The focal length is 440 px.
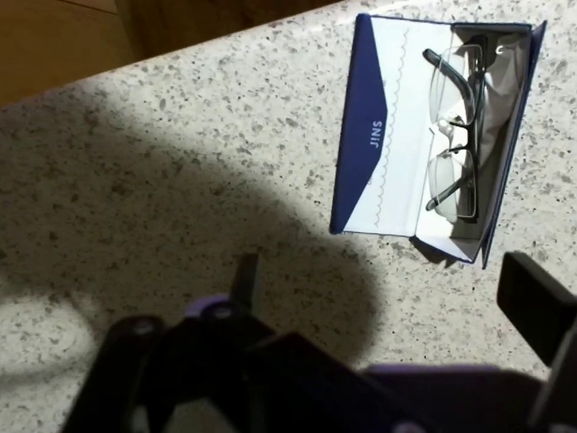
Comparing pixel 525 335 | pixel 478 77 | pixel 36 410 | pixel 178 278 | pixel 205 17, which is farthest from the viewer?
pixel 205 17

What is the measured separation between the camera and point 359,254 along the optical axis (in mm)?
377

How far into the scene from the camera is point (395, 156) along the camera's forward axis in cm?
35.1

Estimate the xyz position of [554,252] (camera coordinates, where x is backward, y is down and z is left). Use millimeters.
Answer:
(-375, 31, -229)

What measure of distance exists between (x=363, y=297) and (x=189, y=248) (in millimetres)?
159

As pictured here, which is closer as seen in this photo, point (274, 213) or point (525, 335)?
point (525, 335)

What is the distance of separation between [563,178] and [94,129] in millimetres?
380

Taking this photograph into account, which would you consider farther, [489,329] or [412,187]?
[489,329]

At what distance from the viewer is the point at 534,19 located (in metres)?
0.317

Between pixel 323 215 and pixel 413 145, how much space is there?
9.1 centimetres

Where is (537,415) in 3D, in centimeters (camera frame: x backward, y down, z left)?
(-7.3, 3.3, -4.1)

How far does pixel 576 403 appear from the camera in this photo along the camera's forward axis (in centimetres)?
7.4

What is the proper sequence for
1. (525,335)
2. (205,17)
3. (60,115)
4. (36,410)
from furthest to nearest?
(205,17)
(36,410)
(60,115)
(525,335)

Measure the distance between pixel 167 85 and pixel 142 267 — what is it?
15.7cm

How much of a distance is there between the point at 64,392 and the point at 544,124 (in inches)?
19.39

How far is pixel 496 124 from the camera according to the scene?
13.23 inches

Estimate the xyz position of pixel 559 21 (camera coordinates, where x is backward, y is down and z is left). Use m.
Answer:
(-0.317, -0.142, -0.196)

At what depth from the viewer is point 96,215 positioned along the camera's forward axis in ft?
1.233

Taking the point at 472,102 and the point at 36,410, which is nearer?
the point at 472,102

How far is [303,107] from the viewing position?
34.3 centimetres

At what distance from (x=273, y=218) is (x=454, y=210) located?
0.150 meters

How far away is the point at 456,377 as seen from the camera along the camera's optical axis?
3.68 inches

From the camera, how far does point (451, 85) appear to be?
33.1cm
